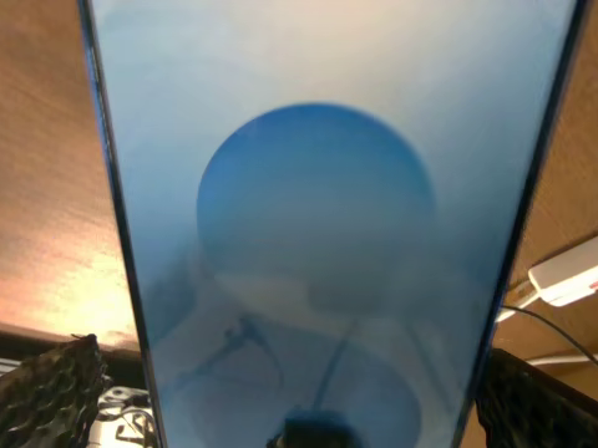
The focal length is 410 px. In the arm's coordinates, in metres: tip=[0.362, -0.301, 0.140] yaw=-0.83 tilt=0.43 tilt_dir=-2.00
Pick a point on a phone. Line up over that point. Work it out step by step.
Phone: at (325, 126)
Going straight down, the gripper lands at: (290, 367)
Offset right in the image ≈ 0.008 m
Offset up in the image ≈ 0.055 m
Image right, in the arm's axes = (cos(yaw), sin(yaw)) = (cos(-0.83), sin(-0.83)) = (0.675, -0.738)
Image up, in the arm's axes = (-sin(yaw), cos(yaw)) = (0.738, 0.675)
Move = offset right × image right + offset up × image up = 0.008 × (0.675, -0.738) + 0.055 × (0.738, 0.675) = (0.046, 0.031) m
Target = tip + move = (0.362, -0.301) + (0.046, 0.031) = (0.408, -0.270) m
Length of the move = √(0.046² + 0.031²) = 0.055 m
Lined up to begin with (within 0.02 m)? 0.055 ≥ 0.02, so no
